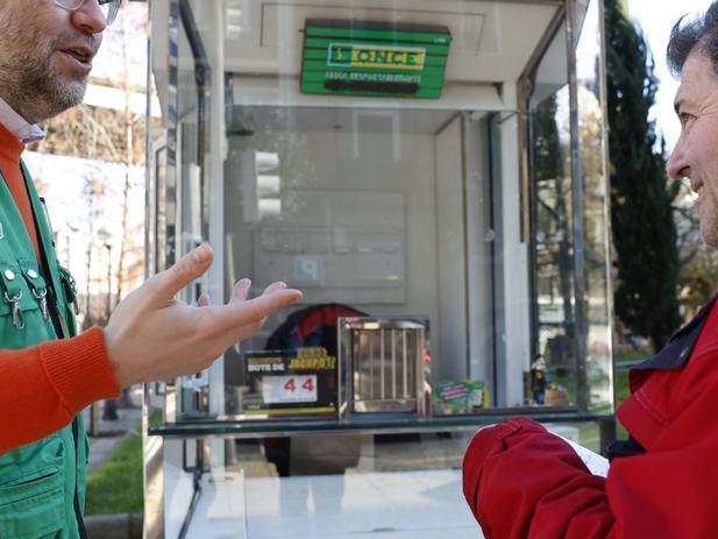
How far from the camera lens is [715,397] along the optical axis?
899mm

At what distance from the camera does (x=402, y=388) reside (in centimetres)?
352

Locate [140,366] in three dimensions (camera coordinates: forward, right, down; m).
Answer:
(1.04, -0.26, 0.12)

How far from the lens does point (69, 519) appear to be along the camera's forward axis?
5.07ft

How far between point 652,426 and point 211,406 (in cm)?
252

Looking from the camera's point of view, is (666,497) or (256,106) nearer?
(666,497)

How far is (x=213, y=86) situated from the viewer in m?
4.28

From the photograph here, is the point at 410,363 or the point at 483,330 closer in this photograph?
the point at 410,363

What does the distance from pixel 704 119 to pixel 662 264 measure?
1565 cm

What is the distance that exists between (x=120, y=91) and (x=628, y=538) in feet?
44.7

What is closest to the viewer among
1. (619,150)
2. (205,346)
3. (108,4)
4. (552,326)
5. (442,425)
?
(205,346)

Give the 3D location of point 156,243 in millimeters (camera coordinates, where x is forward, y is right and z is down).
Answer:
(3081, -720, -91)

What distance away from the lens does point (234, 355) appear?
3.81 metres

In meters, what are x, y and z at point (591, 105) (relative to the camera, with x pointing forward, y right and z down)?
(3.75, 1.03, -0.72)

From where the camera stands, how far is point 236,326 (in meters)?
1.06

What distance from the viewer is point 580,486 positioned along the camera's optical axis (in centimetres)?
111

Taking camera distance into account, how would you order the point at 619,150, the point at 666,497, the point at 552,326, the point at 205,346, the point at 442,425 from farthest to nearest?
1. the point at 619,150
2. the point at 552,326
3. the point at 442,425
4. the point at 205,346
5. the point at 666,497

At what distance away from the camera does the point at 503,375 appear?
4445mm

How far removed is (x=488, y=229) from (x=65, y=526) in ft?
11.6

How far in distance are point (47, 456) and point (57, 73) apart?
26.8 inches

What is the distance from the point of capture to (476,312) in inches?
184

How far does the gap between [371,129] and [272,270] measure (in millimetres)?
941

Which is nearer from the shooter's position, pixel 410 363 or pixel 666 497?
pixel 666 497
